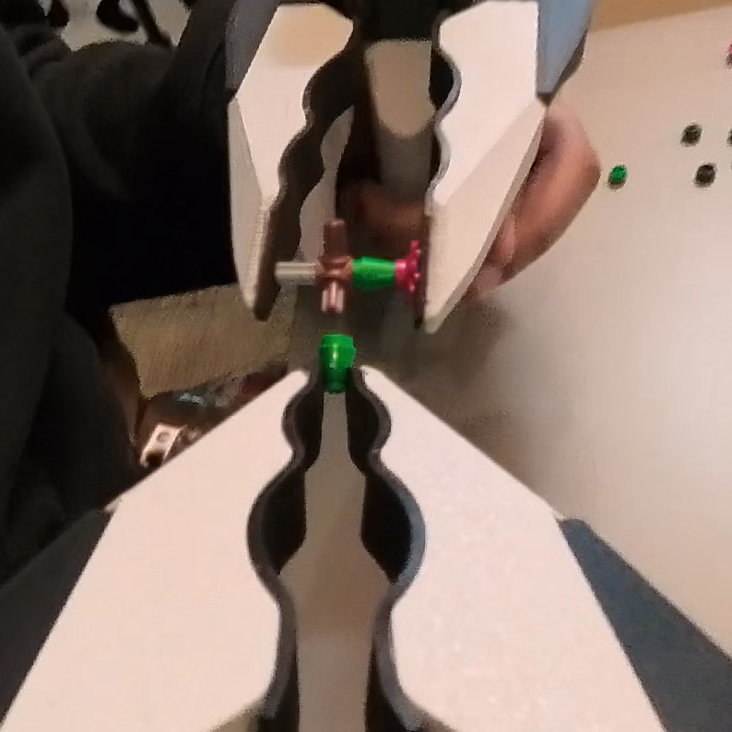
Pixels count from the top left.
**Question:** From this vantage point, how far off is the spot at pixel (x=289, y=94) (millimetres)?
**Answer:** 190 mm.

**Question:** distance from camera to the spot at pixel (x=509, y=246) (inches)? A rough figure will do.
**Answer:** 8 in.

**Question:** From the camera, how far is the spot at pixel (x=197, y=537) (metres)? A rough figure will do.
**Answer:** 0.09 m.

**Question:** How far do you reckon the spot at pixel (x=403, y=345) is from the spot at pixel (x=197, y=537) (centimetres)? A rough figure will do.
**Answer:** 22 cm.

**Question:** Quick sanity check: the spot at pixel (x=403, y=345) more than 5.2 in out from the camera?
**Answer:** Yes.

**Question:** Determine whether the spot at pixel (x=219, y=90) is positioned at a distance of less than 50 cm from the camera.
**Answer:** Yes.

